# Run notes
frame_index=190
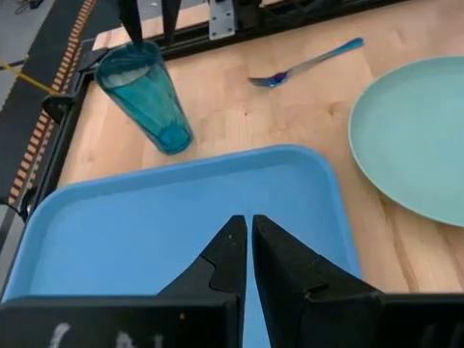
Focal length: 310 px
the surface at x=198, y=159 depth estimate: 48.0 centimetres
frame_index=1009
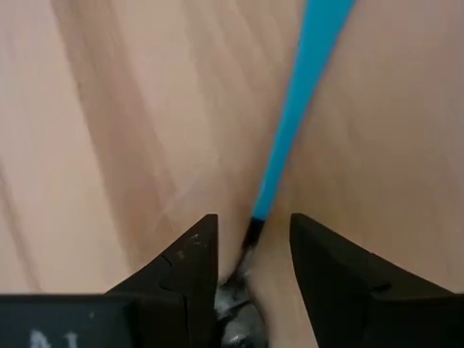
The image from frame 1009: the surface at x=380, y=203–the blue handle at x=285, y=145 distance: 3.9 centimetres
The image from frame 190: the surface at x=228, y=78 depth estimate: 56.0 centimetres
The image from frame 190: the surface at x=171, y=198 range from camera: 45.0 centimetres
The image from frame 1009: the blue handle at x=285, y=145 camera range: 11.3 centimetres
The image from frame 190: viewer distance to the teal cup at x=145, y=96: 39.3 centimetres
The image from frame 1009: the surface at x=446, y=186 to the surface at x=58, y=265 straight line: 15.3 centimetres
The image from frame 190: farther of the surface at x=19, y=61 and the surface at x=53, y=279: The surface at x=19, y=61
